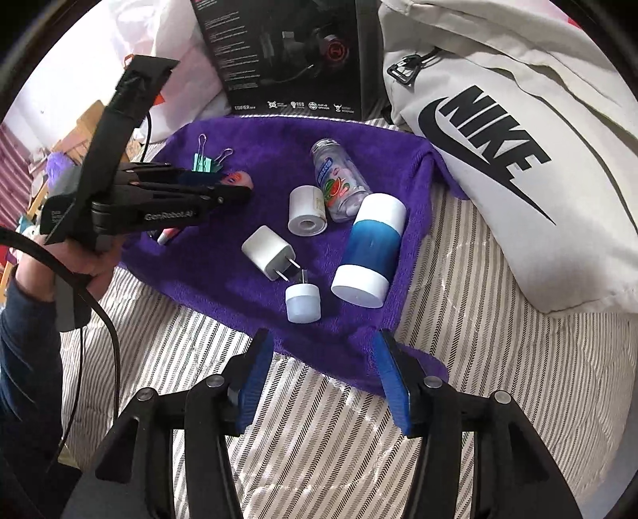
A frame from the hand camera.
**Question:** Seen from the reverse side of a transparent slide of this photo, which side of the charger plug is the blue-and-white bottle at (369, 252) on: right or left?
**Answer:** left

**Question:** When the blue-and-white bottle at (369, 252) and the charger plug are slid together sideways, which edge of the charger plug makes contact, left or right?
**Answer:** right

